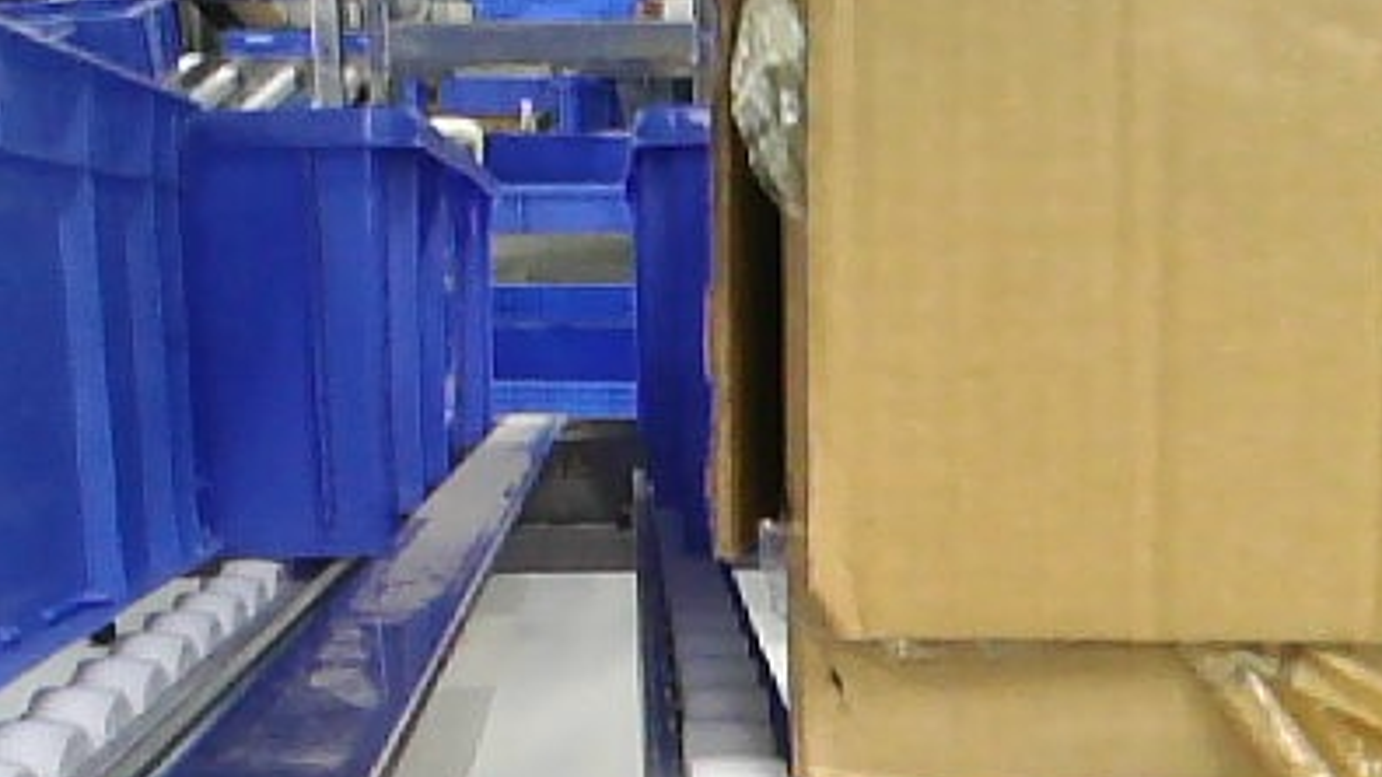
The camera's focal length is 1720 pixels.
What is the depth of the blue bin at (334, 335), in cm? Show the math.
Actual size ≈ 16.6 cm
Edge pixels: (334, 113), (334, 554)
Size in pixels = 554 - 113 = 441 px
Depth = focal length * actual size / size in pixels = 1720 * 16.6 / 441 = 64.7 cm
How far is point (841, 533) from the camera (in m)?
0.336
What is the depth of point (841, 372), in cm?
33.2
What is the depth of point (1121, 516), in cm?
33.1
